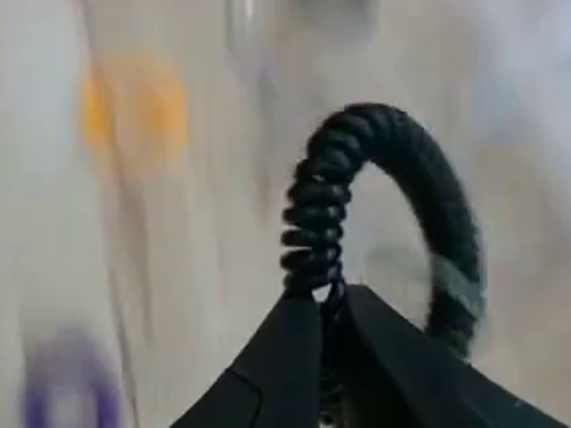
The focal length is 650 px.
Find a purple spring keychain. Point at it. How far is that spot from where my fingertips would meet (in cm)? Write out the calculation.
Where the fingertips would meet: at (340, 326), depth: about 10.9 cm
Purple spring keychain: at (70, 381), depth: about 29.4 cm
Forward = object depth - fingertip depth = 29.4 - 10.9 = 18.5 cm
Right of the fingertips: about -10.5 cm
Down from the fingertips: about 5.6 cm
Total distance = sqrt(forward^2 + right^2 + down^2) = sqrt(18.5^2 + (-10.5)^2 + 5.6^2) = 22.0 cm
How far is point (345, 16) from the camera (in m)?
0.388
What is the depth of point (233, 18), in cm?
38.3
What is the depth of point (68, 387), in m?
0.293
